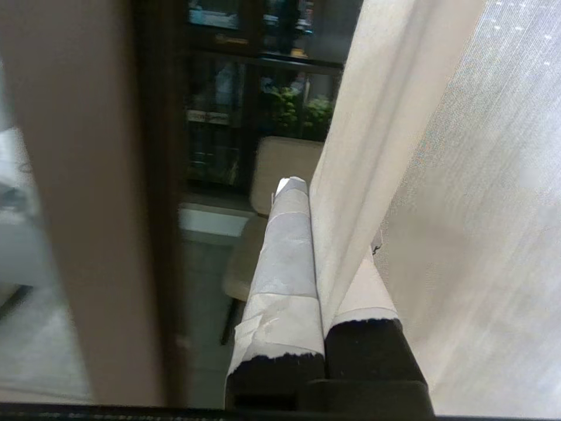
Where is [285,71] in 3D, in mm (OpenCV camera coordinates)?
(23, -610, 1655)

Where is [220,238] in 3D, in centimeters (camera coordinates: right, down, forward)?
(-31.2, 14.8, 197.2)

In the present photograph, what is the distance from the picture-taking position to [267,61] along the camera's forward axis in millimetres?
1655

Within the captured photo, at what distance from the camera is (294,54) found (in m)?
1.625

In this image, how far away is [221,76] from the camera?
1728 mm

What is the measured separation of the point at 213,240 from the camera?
6.486ft

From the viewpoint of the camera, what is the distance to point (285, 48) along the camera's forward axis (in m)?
1.622

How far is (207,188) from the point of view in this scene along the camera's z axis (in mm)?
1958

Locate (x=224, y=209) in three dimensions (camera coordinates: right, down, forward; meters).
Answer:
(-0.283, -0.007, 1.903)

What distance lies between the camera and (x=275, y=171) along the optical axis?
159.7 centimetres

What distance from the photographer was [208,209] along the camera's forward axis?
192.2cm

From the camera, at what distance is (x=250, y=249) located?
57.86 inches
